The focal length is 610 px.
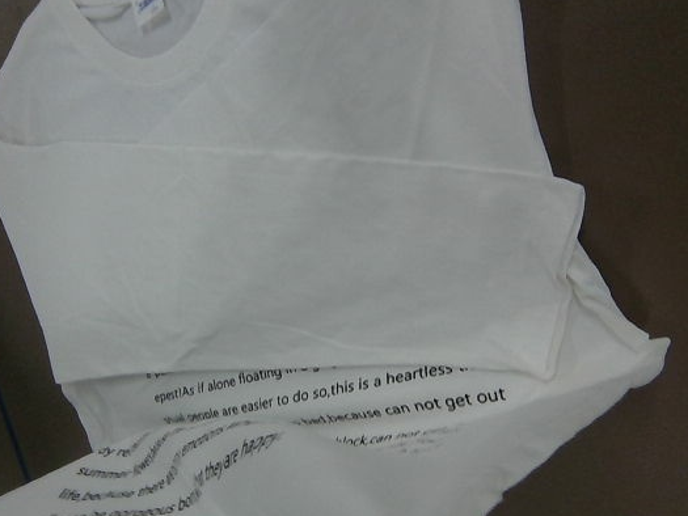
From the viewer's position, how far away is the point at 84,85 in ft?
1.643

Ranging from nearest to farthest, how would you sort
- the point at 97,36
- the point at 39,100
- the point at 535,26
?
1. the point at 535,26
2. the point at 97,36
3. the point at 39,100

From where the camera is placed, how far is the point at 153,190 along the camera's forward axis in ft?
1.609

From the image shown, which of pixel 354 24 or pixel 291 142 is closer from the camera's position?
pixel 354 24

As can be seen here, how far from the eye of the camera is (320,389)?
0.465 meters

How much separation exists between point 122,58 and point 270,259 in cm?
19.9

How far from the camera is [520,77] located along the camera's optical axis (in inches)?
13.94

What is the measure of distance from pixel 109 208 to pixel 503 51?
0.344 metres

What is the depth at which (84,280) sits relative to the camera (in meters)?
0.551

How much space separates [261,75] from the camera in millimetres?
427

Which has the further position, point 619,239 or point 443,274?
point 443,274

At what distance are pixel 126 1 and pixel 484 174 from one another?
0.305 m

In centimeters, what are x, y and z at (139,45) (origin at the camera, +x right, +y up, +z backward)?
(-15.8, 16.4, -46.7)

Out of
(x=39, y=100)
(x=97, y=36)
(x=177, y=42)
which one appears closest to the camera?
(x=177, y=42)

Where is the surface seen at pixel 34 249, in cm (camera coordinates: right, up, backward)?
(-29.1, 0.8, -57.0)

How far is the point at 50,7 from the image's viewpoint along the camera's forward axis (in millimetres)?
498

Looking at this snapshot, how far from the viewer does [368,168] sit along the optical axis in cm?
40.7

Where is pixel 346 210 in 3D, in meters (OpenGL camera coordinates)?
(0.002, 0.033, -0.422)

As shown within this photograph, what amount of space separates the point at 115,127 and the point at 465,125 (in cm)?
28.9

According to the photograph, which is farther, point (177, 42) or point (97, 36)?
point (97, 36)

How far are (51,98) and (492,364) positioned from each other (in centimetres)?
42.3

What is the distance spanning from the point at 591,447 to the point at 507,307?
106mm

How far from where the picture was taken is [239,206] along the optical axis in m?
0.458
